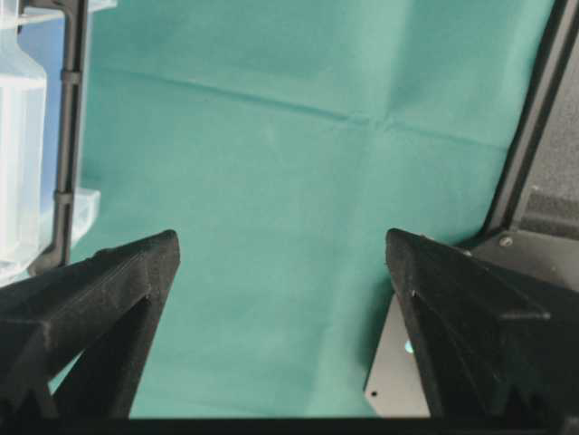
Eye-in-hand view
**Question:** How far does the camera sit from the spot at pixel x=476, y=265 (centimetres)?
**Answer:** 11.8

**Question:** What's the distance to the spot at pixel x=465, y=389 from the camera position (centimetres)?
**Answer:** 11.8

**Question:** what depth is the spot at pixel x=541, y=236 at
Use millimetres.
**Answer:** 377

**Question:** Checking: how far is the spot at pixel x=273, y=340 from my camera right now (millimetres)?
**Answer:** 437

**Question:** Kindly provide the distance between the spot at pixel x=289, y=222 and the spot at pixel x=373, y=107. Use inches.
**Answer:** 3.7

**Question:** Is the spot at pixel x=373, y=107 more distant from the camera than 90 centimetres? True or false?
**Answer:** False

